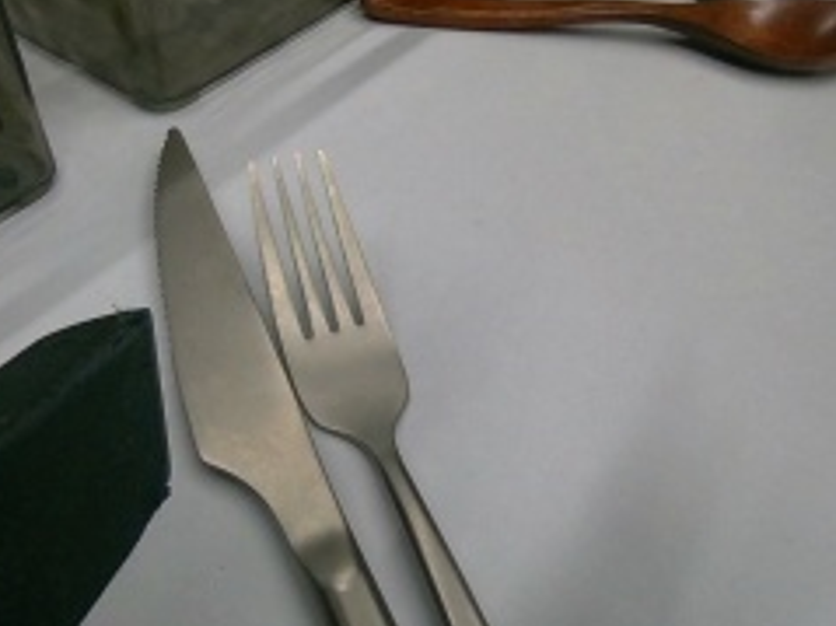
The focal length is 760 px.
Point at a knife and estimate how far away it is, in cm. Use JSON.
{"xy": [250, 435], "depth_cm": 14.9}
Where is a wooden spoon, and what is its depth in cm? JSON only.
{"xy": [795, 33], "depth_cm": 25.9}
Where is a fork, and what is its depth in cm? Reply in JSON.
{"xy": [337, 347], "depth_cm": 16.9}
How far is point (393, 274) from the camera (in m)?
0.186
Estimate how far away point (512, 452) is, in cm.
15.8
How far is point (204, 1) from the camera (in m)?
0.204
